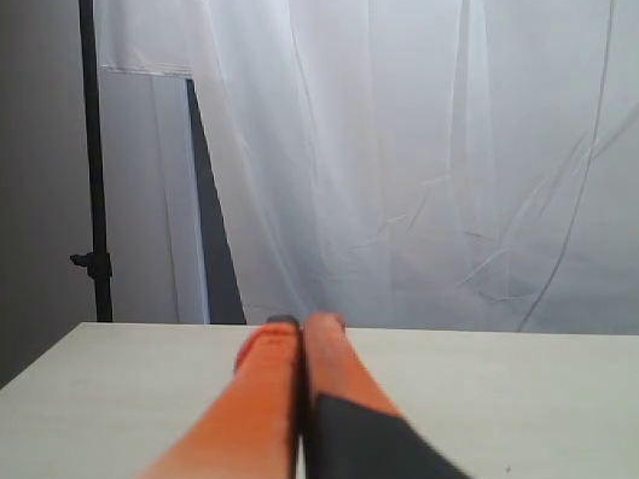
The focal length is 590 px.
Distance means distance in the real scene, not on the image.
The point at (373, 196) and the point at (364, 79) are 6.4 in apart.
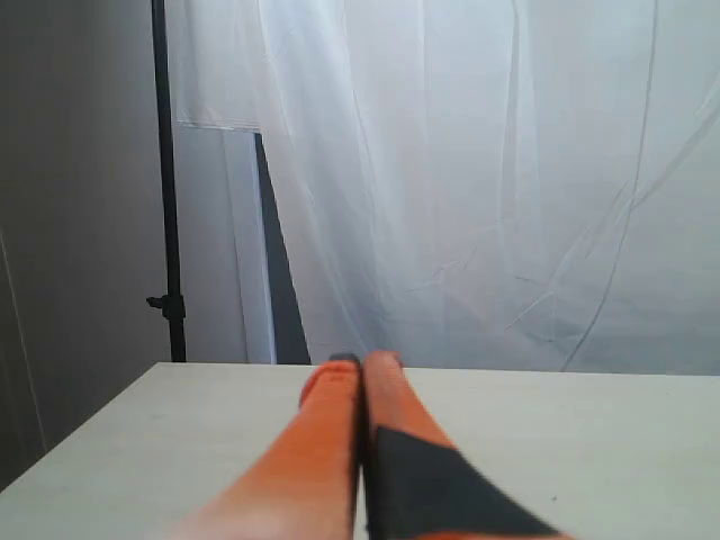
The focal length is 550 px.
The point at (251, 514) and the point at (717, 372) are 36.3 in apart.
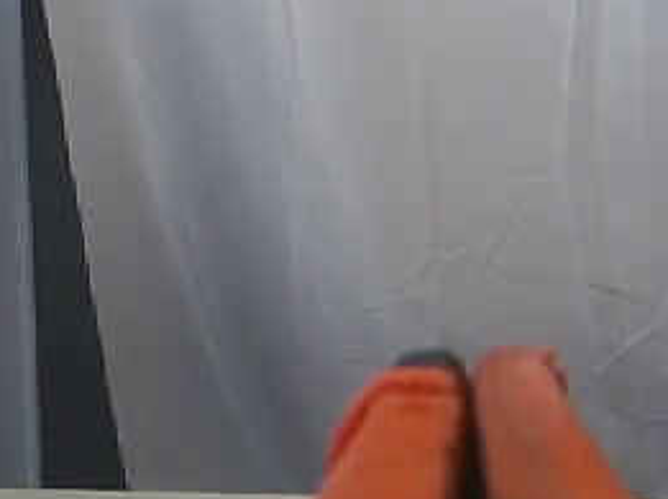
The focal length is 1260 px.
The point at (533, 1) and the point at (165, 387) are 15.4 in apart.
